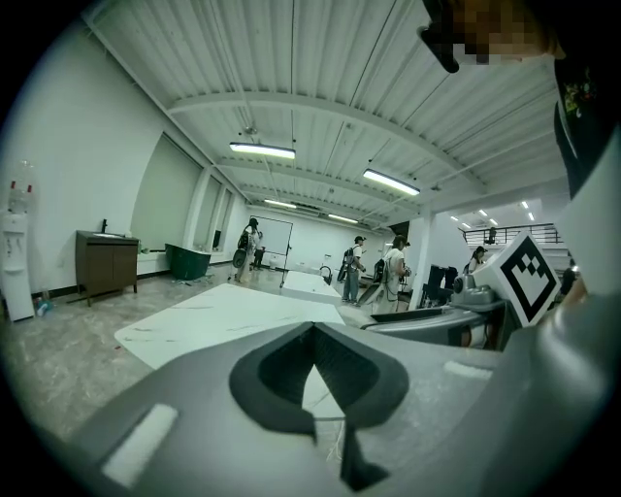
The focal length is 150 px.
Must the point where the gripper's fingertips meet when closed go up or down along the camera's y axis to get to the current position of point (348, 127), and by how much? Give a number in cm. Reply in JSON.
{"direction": "up", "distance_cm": 178.8}

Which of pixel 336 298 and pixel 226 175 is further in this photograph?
pixel 226 175

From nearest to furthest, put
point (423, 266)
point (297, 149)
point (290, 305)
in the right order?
point (290, 305)
point (297, 149)
point (423, 266)

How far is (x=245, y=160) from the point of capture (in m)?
3.072

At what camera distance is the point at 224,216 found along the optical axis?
4.325 m

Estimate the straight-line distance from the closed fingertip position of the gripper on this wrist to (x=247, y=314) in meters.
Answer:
0.573

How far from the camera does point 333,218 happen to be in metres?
4.532

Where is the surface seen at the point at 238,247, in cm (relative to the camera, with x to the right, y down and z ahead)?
(-166.8, -4.6, 312.3)

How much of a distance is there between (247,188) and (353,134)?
3.671 meters

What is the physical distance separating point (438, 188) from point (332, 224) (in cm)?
302.5

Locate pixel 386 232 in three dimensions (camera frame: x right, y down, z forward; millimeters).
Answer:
(2448, -542, 4441)

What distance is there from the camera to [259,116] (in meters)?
1.699

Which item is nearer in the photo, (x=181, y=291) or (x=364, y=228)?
(x=181, y=291)

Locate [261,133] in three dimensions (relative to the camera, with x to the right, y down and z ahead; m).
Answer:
(-0.872, -2.021, 2.085)

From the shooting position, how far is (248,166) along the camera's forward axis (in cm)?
309.7

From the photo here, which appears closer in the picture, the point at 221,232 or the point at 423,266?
the point at 423,266

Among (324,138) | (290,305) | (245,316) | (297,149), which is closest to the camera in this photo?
(245,316)

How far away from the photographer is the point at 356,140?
1.915m

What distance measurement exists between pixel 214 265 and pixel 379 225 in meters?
5.346

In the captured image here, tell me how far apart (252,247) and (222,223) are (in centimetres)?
199.2

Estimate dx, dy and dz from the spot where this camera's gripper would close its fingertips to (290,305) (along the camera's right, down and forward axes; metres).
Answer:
(-0.122, 0.254, 0.654)

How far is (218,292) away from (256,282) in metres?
3.006

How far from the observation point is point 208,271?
332.4 cm

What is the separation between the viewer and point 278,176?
3605 mm

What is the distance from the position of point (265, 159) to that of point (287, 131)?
0.890m

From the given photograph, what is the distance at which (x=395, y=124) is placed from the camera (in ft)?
4.562

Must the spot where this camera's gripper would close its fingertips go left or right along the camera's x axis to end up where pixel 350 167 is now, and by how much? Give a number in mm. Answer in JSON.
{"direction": "right", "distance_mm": 791}
